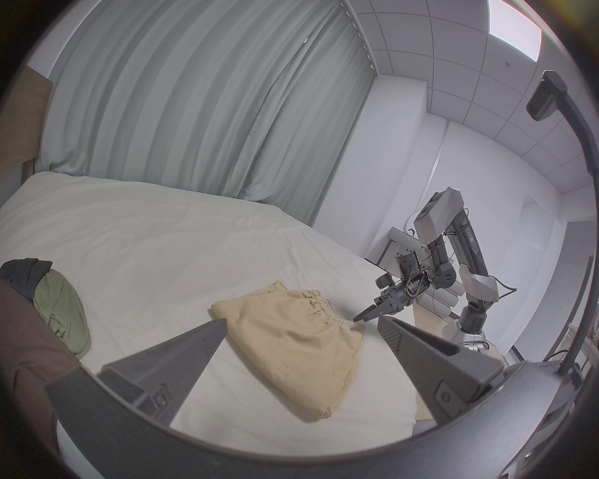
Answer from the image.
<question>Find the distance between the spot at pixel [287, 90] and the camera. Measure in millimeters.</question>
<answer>The depth is 1035 mm.</answer>
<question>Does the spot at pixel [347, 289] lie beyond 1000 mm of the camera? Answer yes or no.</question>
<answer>no</answer>
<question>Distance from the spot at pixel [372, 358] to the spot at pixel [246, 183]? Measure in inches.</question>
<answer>Straight line: 57.6 in.</answer>
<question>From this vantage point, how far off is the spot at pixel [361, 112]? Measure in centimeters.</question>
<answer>Estimated at 186.3 cm.</answer>
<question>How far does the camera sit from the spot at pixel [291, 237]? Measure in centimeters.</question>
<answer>Close to 91.1 cm.</answer>
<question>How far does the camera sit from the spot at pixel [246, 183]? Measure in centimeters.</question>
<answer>The camera is 136.6 cm from the spot at pixel [246, 183].</answer>
